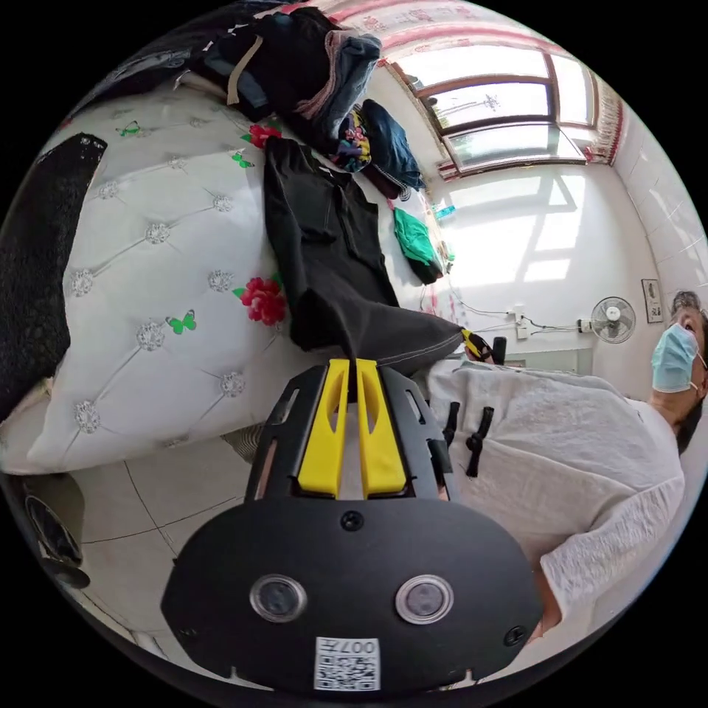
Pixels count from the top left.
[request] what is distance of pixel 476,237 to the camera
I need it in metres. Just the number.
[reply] 1.861
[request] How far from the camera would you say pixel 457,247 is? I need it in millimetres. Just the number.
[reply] 2021
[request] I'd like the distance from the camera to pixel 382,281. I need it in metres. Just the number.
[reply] 0.652
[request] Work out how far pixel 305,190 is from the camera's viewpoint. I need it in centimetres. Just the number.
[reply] 40.3
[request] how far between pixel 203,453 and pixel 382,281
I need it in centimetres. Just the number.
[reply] 112.1
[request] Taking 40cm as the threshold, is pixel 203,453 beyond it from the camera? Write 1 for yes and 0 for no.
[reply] 1
